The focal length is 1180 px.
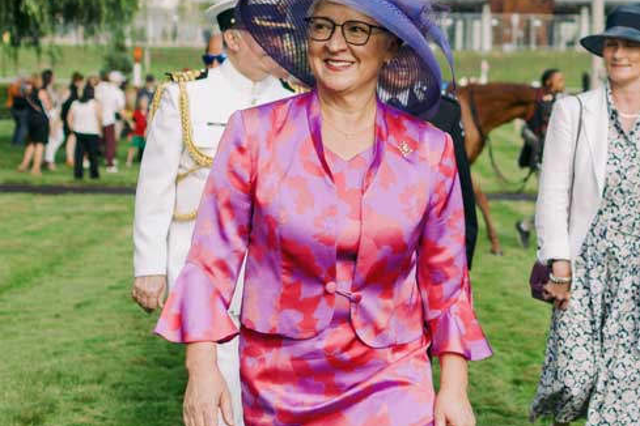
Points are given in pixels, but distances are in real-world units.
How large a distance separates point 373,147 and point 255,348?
568mm

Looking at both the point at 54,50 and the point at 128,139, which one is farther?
the point at 128,139

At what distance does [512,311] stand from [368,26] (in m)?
6.53

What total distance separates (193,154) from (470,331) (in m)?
1.86

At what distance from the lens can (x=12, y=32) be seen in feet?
67.5

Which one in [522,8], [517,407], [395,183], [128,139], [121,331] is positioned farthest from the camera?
[522,8]

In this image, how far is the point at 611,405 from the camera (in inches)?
183

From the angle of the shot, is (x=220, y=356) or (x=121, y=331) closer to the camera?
(x=220, y=356)

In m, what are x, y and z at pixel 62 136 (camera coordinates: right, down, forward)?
(-5.17, -1.56, 24.50)

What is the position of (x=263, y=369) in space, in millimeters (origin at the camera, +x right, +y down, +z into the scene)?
(-132, 376, 2881)

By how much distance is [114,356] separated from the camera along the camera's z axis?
7691 mm

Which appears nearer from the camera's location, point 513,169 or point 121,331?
point 121,331

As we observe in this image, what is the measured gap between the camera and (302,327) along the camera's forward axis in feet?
9.28

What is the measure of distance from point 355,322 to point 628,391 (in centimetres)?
217

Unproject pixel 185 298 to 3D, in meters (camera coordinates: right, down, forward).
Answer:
(-0.31, 0.20, 2.85)

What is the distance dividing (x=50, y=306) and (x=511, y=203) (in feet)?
29.6

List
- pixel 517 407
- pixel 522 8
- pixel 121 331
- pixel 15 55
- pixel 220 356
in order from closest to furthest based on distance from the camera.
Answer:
pixel 220 356 < pixel 517 407 < pixel 121 331 < pixel 15 55 < pixel 522 8

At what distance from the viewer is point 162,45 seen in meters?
63.7

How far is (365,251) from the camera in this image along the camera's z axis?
9.16 ft

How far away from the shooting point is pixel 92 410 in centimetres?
639

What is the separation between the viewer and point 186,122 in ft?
14.8

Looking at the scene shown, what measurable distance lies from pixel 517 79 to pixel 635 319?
4380cm

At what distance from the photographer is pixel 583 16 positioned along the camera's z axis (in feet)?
189
